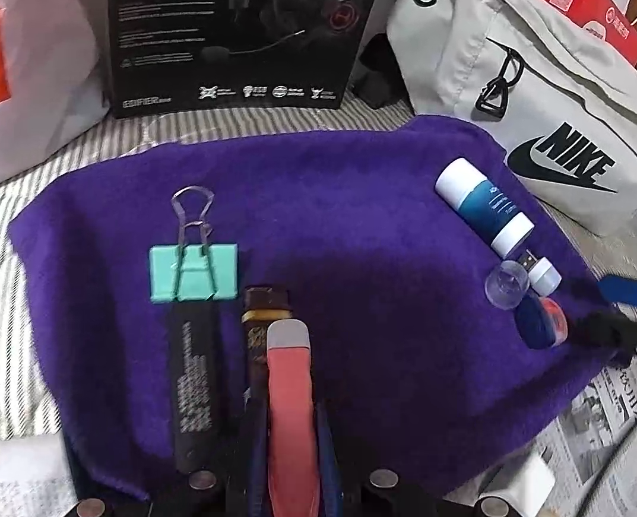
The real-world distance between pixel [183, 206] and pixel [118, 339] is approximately 85mm.
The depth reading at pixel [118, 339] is 147mm.
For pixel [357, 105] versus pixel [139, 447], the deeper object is pixel [357, 105].
